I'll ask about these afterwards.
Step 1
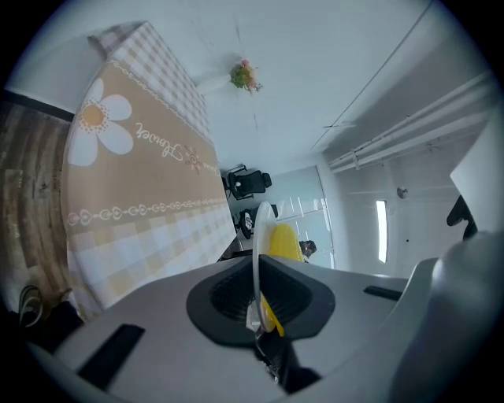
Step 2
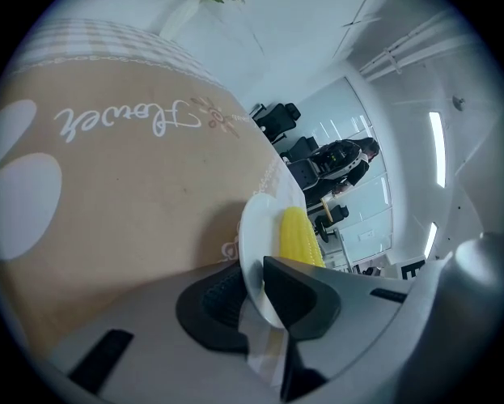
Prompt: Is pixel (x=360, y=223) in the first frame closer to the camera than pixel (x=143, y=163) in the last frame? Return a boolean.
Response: False

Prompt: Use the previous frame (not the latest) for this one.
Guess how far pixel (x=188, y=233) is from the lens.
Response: 10.9 inches

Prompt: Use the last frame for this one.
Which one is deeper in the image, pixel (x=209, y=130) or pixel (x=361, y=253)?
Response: Pixel (x=361, y=253)

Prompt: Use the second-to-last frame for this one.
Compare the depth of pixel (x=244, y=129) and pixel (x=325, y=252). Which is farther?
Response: Pixel (x=325, y=252)

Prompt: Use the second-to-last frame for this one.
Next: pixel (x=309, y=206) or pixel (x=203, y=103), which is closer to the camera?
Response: Pixel (x=203, y=103)

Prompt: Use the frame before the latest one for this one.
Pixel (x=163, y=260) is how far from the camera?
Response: 7.0 inches

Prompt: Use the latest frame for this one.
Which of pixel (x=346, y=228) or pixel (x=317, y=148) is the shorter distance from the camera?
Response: Pixel (x=317, y=148)

